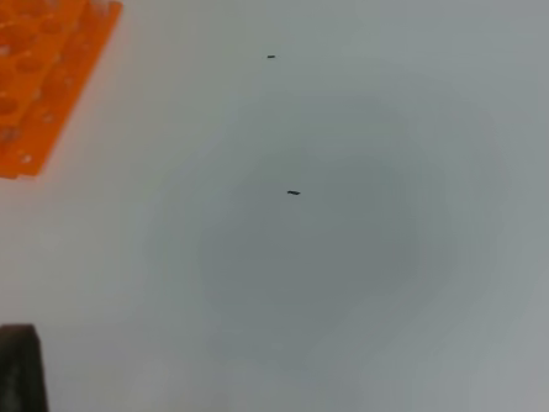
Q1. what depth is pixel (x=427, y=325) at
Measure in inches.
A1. 16.5 in

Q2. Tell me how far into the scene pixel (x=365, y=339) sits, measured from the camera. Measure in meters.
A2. 0.412 m

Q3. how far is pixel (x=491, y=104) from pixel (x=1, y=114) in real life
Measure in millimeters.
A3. 324 mm

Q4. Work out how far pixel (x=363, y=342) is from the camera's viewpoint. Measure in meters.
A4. 0.411 m

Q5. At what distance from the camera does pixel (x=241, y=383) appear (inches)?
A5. 15.6 in

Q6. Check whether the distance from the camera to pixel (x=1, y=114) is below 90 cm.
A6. yes

